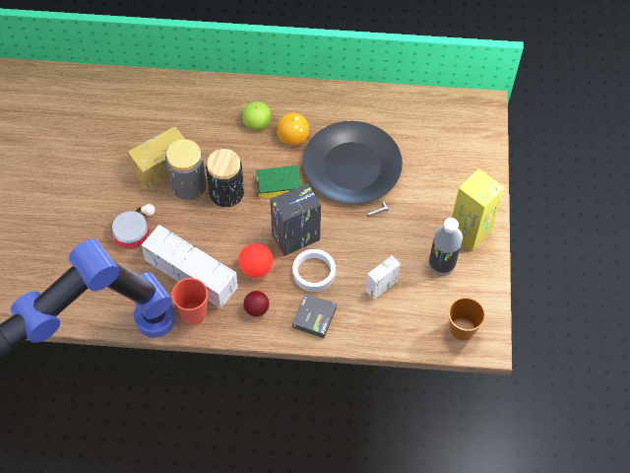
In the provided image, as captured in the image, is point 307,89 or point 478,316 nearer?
point 478,316

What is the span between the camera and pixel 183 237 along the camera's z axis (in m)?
2.52

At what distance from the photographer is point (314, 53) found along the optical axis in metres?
2.67

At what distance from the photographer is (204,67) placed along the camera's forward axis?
9.022ft

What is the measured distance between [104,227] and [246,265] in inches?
14.24

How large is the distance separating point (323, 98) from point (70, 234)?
0.70 m

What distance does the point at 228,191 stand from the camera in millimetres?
2501

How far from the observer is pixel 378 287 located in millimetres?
2410

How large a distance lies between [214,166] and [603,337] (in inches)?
54.97

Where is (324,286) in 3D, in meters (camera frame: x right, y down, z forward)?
(0.021, 0.111, 2.447)

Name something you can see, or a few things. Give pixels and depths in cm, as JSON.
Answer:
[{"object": "box", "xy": [476, 208], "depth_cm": 237.0}, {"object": "jar", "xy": [185, 168], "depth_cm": 246.1}]

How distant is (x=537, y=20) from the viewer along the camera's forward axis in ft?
12.55

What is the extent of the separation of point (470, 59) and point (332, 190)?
466 millimetres

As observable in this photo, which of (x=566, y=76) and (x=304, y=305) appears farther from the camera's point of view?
(x=566, y=76)

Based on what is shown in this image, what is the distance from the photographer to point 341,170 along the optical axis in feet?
8.57

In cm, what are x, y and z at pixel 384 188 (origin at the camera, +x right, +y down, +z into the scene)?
(16.2, -11.2, 257.5)

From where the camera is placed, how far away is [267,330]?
240.9 cm

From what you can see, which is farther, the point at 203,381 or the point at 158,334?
the point at 203,381
